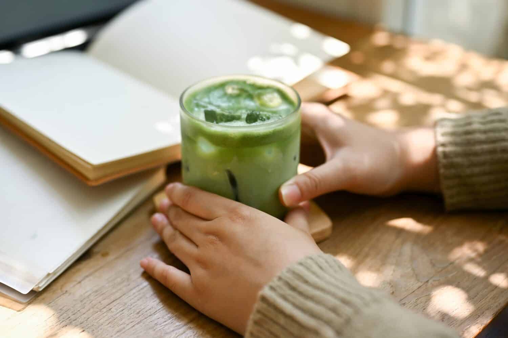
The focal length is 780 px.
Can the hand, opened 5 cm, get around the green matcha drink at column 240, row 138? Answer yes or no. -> No.
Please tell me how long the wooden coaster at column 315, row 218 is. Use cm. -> 12.1 cm.
